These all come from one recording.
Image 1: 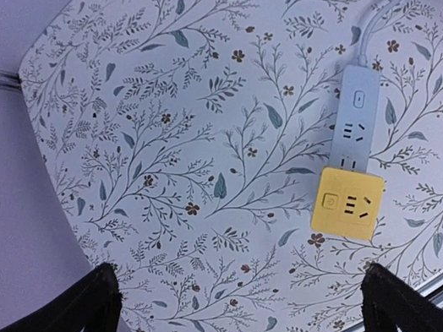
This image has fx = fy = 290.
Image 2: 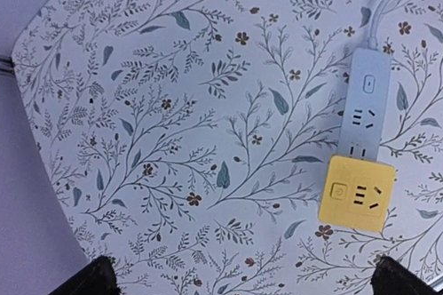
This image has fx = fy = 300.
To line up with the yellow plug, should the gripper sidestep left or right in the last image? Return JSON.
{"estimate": "right"}
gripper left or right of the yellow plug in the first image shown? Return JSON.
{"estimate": "left"}
